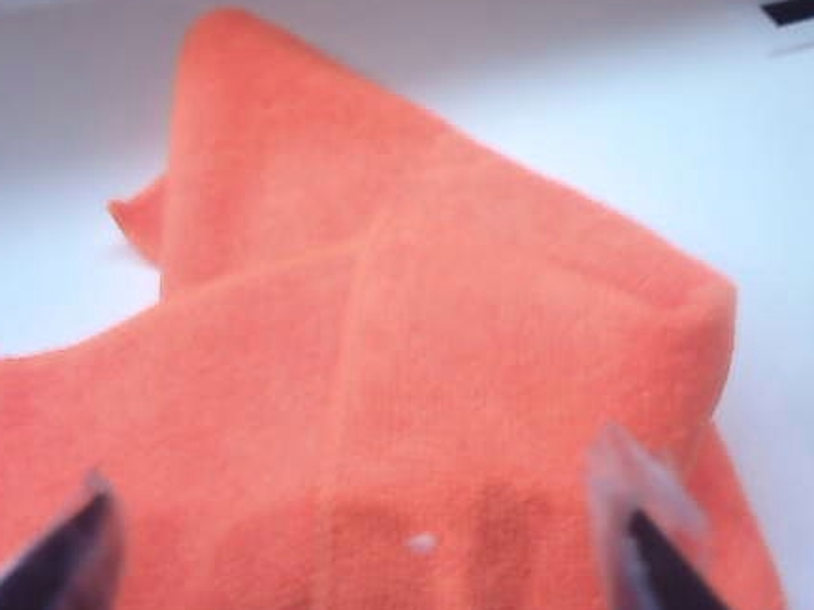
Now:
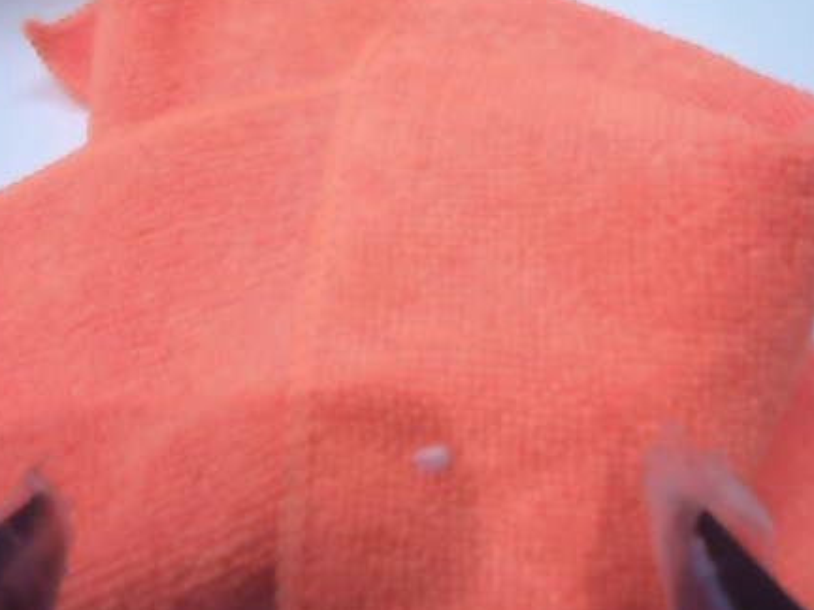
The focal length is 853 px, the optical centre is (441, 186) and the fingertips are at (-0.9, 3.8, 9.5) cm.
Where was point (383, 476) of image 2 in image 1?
[386, 556]
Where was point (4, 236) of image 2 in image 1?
[97, 374]
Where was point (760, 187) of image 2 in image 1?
[648, 347]
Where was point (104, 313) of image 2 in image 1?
[176, 434]
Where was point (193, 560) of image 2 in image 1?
out of view
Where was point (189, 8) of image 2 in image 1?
[236, 190]
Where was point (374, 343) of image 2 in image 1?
[379, 458]
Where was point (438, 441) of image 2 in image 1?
[426, 531]
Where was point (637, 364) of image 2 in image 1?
[565, 473]
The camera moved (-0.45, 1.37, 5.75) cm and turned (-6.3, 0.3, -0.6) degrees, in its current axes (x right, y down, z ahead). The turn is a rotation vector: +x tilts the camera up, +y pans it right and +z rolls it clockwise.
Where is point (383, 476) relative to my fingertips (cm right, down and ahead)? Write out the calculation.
Same point in image 1: (386, 556)
Lens distortion: small
Without the rotation = (386, 556) rotated by (6.3, -0.3, 0.6) degrees = (381, 449)
Parallax in y = 449 − 476 = -27 px
Pixels from centre = 449 − 186 = 263 px
Depth = (focal length × move down − pixels from centre × move ahead) ÷ parallax = (853 × 1.37 − 263 × 5.75) ÷ (-27) = (1168.61 − 1512.25) ÷ (-27) = -343.64 ÷ (-27) = 12.7 cm
Right of the camera = (x − centre x) × depth ÷ focal length = (383 − 441) × 12.7 ÷ 853 = -0.9 cm
Down from the camera = (y − centre y) × depth ÷ focal length = (476 − 186) × 12.7 ÷ 853 = 4.3 cm
From the fingertips = (right, down, depth) − fingertips = (-0.9, 4.3, 12.7) − (-0.9, 3.8, 9.5) = (0.0, 0.5, 3.2) cm
Between the fingers? no
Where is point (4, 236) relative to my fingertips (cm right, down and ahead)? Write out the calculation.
Same point in image 1: (97, 374)
Lens distortion: small
Without the rotation = (97, 374) rotated by (6.3, -0.3, 0.6) degrees = (96, 274)
Parallax in x = 96 − 4 = 92 px
Pixels from centre = 96 − 441 = -345 px
Depth = (focal length × move right − pixels from centre × move ahead) ÷ parallax = (853 × (-0.45) − (-345) × 5.75) ÷ 92 = (-383.85 − (-1983.75)) ÷ 92 = 1599.9 ÷ 92 = 17.4 cm
Right of the camera = (x − centre x) × depth ÷ focal length = (4 − 441) × 17.4 ÷ 853 = -8.9 cm
Down from the camera = (y − centre y) × depth ÷ focal length = (236 − 186) × 17.4 ÷ 853 = 1.0 cm
From the fingertips = (right, down, depth) − fingertips = (-8.9, 1.0, 17.4) − (-0.9, 3.8, 9.5) = (-8.0, -2.8, 7.9) cm
Between the fingers? no
